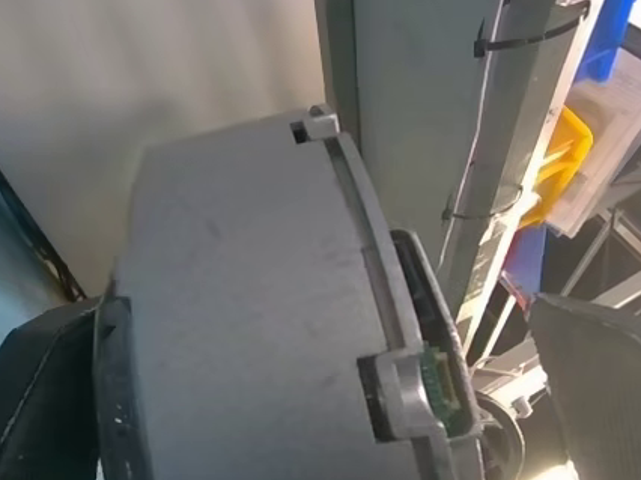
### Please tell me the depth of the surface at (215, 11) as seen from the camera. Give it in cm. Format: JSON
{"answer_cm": 68.6}

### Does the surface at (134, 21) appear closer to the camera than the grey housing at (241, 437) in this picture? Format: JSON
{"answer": false}

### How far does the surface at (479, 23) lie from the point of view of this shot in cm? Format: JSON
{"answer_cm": 36.4}

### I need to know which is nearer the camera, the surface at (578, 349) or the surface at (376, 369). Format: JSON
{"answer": "surface at (376, 369)"}

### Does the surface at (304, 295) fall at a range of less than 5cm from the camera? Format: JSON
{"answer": false}

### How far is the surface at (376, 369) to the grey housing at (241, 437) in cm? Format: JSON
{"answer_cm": 1.7}

